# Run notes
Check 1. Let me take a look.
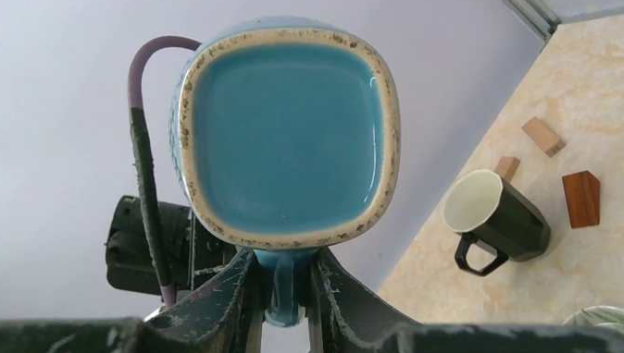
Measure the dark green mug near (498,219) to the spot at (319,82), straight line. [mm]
412 mm
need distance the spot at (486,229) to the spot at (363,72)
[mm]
408 mm
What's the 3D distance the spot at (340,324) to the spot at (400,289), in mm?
631 mm
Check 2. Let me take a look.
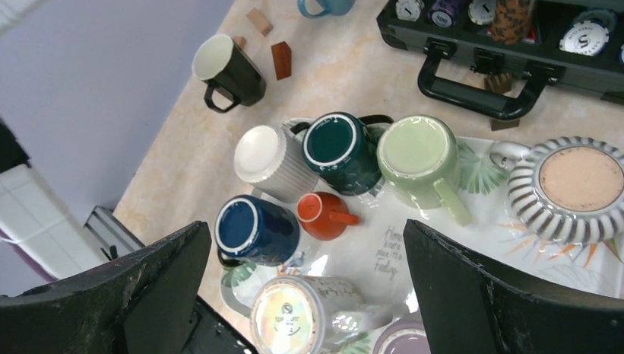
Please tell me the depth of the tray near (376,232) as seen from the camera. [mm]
420 mm
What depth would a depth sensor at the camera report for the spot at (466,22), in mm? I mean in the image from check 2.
405 mm
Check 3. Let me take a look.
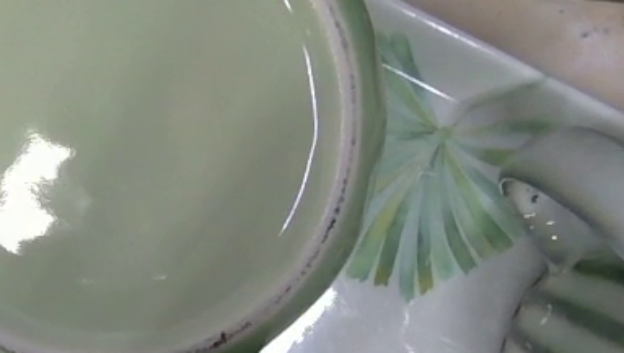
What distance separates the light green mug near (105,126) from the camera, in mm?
93 mm
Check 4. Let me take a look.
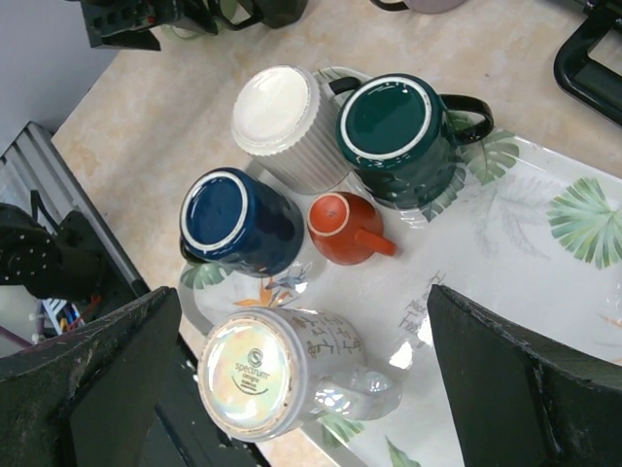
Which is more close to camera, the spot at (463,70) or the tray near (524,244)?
the tray near (524,244)
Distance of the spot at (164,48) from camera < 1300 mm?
yes
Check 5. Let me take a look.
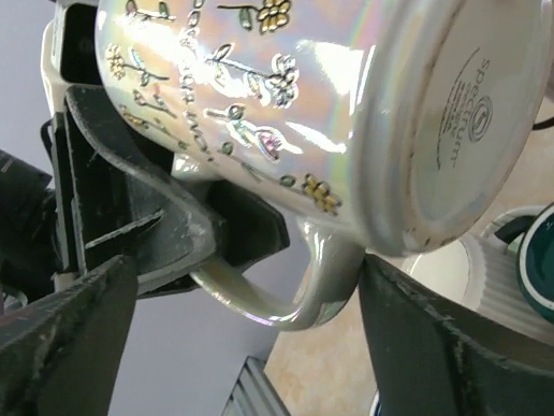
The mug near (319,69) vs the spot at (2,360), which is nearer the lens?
the spot at (2,360)
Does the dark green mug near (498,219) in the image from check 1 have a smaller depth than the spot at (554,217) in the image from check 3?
no
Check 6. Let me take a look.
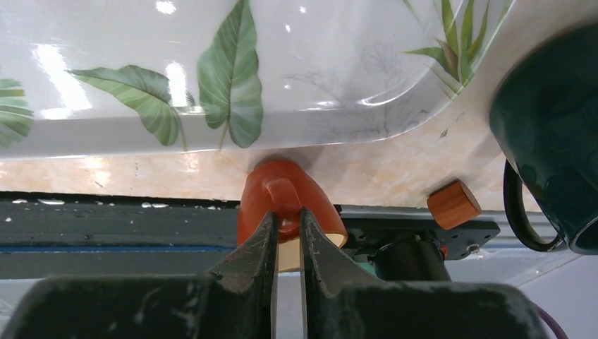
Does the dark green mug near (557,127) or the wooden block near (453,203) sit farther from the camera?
the wooden block
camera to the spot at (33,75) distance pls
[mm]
128 mm
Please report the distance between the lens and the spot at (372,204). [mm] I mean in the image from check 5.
104 mm
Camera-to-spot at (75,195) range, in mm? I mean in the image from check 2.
686 mm
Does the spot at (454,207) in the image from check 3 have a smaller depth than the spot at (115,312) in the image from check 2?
no
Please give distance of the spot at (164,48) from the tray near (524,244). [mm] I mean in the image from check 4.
512 mm
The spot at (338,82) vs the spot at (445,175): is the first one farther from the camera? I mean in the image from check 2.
yes
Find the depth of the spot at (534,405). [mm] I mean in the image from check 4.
80 mm
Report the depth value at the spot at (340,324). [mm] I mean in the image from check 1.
72 mm
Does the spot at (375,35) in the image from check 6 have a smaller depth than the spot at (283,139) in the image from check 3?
no
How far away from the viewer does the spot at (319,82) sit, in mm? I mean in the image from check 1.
91 mm
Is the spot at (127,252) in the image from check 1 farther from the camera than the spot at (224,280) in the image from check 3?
yes
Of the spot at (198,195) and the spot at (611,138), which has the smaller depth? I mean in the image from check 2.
the spot at (611,138)
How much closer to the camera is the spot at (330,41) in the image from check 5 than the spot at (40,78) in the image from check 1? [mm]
462 mm
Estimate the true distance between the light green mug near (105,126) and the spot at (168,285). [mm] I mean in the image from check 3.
24 mm
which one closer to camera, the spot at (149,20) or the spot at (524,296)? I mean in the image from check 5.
the spot at (149,20)
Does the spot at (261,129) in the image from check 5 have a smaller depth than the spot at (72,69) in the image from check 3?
no
